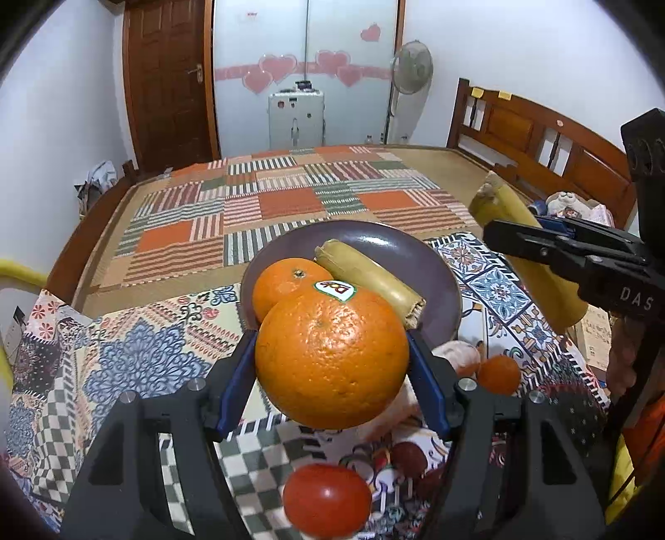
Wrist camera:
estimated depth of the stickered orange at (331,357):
0.083 meters
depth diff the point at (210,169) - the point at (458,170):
-0.164 meters
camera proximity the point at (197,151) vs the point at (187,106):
The point at (187,106)
